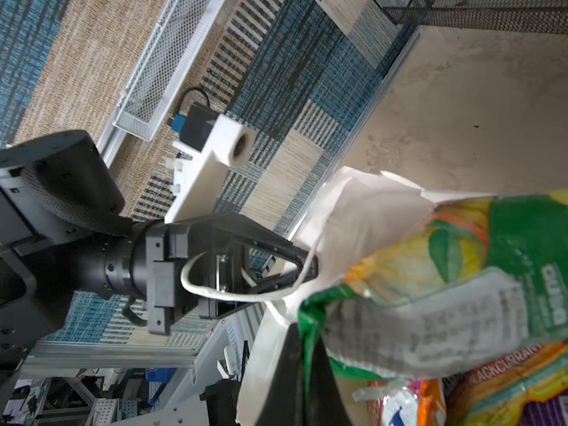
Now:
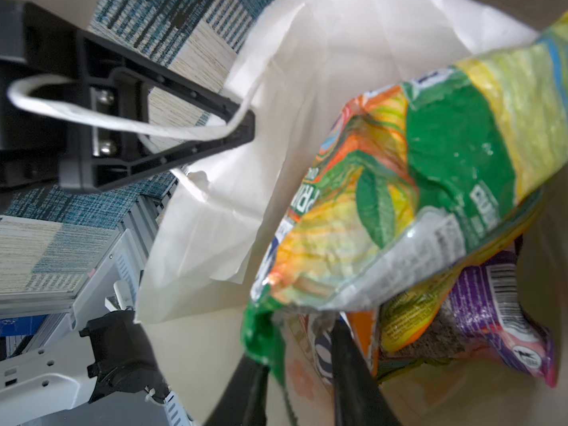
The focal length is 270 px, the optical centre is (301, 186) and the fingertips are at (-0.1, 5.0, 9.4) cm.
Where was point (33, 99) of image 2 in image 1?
[191, 285]
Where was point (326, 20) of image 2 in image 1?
[369, 182]
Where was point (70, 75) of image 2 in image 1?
[207, 249]
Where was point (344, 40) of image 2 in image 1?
[385, 191]
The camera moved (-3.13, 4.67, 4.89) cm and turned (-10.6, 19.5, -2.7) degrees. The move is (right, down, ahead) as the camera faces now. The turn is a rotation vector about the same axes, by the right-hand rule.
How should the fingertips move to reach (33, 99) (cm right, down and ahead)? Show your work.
Match in image 1: (191, 285)
Lens distortion: small, but non-square pixels can throw off triangulation
Depth by eye ≈ 9.9 cm
Right of the camera ≈ -9.9 cm
Down from the camera ≈ -3.0 cm
From the fingertips = (right, down, depth) - fingertips = (-9.9, -3.0, 9.9) - (-0.1, 5.0, 9.4) = (-9.8, -8.0, 0.5) cm
Would the fingertips close on that exact spot? no
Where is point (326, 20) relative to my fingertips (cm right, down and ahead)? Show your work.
Match in image 1: (369, 182)
Lens distortion: small, but non-square pixels can throw off triangulation
Depth by eye ≈ 14.7 cm
Right of the camera ≈ 1.3 cm
Down from the camera ≈ -8.4 cm
From the fingertips = (right, down, depth) - fingertips = (1.3, -8.4, 14.7) - (-0.1, 5.0, 9.4) = (1.4, -13.4, 5.3) cm
Would the fingertips close on that exact spot? no
